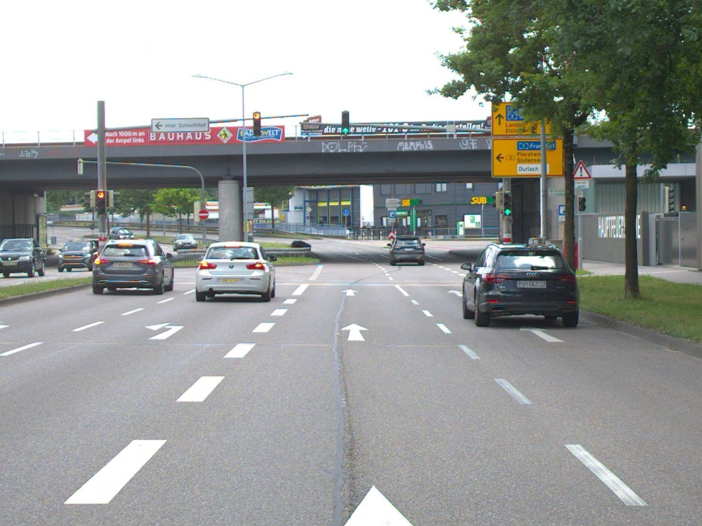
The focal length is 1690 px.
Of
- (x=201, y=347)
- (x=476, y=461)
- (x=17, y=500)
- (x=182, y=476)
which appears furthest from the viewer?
(x=201, y=347)

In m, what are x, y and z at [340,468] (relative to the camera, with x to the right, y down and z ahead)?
(-0.07, 1.35, 11.14)

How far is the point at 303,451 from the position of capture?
1214 centimetres

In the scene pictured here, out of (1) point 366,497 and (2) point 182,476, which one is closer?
(1) point 366,497

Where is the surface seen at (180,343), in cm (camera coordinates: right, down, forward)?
(-243, 114, 2417)

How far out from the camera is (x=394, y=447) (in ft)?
40.7

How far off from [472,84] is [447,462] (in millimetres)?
33520

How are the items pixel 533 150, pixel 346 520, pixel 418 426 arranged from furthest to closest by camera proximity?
pixel 533 150
pixel 418 426
pixel 346 520

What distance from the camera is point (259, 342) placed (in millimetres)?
24437

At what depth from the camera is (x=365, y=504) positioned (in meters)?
9.77

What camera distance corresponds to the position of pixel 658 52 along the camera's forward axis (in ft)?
95.4

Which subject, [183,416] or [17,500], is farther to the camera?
[183,416]

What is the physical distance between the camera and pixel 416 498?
32.8 feet

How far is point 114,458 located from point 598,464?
333cm

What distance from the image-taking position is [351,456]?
1201 centimetres

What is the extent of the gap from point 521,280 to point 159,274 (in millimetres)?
17593

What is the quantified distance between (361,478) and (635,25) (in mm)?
19971

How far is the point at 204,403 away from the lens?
15.4 metres

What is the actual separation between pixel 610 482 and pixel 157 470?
294 cm

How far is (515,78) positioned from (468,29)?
2903 millimetres

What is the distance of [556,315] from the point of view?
2829cm

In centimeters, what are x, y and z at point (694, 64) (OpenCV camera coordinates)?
(607, -349, 2990)

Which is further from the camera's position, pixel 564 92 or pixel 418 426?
pixel 564 92
